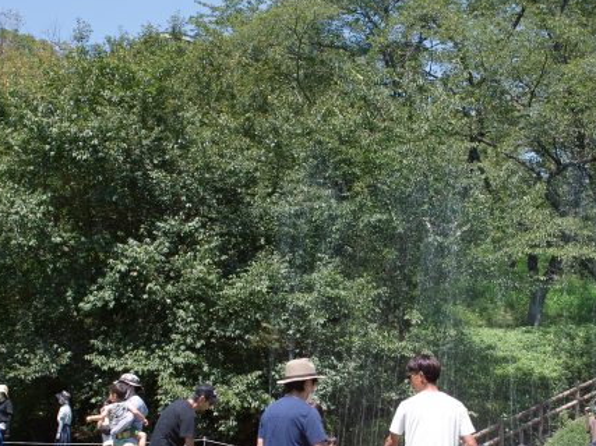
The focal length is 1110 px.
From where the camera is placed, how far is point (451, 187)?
2440 centimetres

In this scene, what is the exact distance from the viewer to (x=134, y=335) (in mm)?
23777

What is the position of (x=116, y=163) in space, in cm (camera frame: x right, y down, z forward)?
(-377, -123, 2364)

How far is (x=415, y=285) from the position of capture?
79.7ft

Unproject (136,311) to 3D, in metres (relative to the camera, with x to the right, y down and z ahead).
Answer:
(-3.44, 1.90, 23.93)

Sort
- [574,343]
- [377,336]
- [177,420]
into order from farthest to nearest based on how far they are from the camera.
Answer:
1. [574,343]
2. [377,336]
3. [177,420]

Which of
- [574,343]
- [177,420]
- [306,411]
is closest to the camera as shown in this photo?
[306,411]

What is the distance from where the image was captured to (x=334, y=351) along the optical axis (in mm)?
23475

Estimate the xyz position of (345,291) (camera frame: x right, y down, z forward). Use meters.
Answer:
(0.98, 1.42, 22.71)

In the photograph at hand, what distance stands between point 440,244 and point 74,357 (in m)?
8.38

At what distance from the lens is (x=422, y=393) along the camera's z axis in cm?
762

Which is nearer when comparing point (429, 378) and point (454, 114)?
point (429, 378)

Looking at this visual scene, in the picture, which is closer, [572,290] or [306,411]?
[306,411]

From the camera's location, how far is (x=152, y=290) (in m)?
22.9

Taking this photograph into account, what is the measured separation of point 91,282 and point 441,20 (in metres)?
11.8

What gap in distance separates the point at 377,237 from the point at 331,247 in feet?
3.41

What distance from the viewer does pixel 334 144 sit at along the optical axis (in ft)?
78.9

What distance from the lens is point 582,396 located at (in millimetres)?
26492

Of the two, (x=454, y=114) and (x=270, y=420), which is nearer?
(x=270, y=420)

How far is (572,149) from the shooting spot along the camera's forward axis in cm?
2940

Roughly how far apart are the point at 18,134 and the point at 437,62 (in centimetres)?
1158

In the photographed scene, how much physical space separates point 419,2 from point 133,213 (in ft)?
33.9

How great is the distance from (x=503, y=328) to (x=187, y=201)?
29.6 ft
